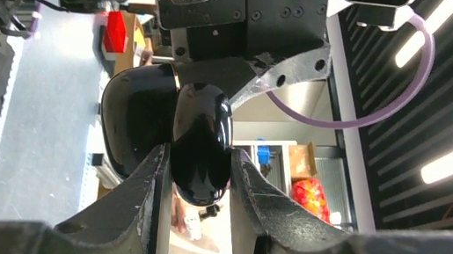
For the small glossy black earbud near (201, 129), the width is 20 millimetres.
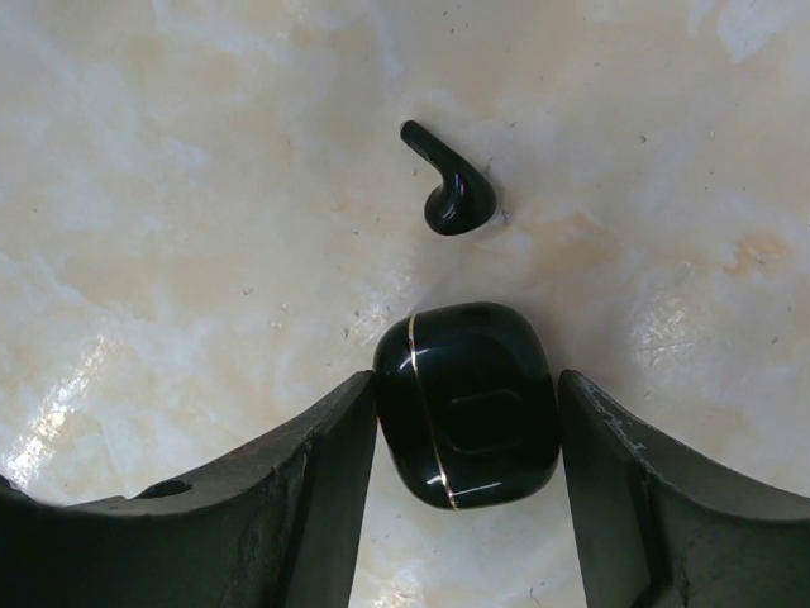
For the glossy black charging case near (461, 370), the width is 44 millimetres.
